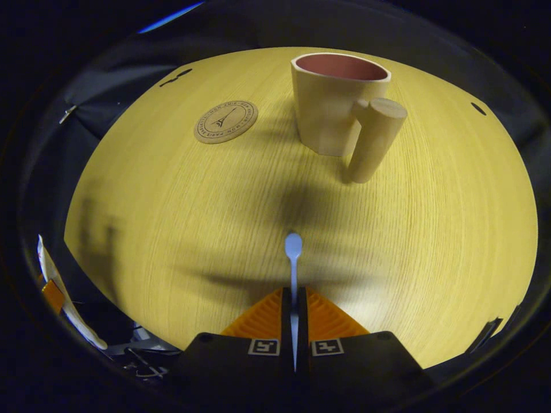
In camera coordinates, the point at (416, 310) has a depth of 10.7 cm.
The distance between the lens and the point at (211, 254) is 16.1 cm.
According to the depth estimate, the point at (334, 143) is 15.1 cm from the camera.
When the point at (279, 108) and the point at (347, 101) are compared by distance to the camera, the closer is the point at (347, 101).
